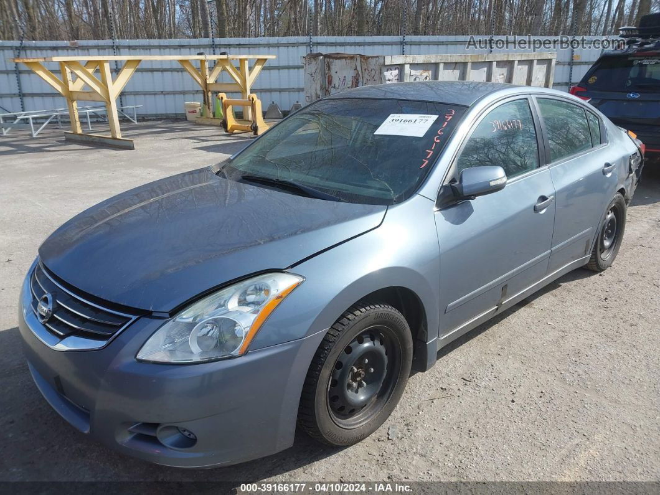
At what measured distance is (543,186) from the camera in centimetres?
347

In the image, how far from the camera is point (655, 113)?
705 cm

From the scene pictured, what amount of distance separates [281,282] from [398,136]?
4.57 ft

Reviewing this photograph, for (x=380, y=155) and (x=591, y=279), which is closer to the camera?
(x=380, y=155)

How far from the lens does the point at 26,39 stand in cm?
2167

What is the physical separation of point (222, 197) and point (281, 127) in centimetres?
112

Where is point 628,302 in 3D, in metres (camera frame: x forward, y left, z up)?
(4.19, -2.33, -0.43)

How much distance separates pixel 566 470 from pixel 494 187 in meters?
1.41

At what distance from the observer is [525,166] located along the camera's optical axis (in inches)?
136

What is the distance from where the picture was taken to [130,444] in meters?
2.08

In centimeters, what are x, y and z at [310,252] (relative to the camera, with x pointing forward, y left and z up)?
(231, 8, -2)

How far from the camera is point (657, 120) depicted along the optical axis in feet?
23.0

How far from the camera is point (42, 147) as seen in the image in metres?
11.6

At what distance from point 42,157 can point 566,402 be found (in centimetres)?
1040

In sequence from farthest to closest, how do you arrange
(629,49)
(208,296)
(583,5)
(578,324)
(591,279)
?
(583,5) > (629,49) > (591,279) > (578,324) > (208,296)

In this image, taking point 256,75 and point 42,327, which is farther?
point 256,75

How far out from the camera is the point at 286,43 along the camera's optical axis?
52.3ft

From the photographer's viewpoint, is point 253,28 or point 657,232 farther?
point 253,28

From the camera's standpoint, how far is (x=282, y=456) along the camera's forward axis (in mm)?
2553

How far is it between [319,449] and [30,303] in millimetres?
1559

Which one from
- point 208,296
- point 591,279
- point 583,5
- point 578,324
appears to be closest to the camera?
point 208,296

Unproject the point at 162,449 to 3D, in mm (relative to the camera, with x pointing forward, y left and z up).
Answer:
(2053, 638, -772)

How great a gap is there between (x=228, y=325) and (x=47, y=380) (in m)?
0.97
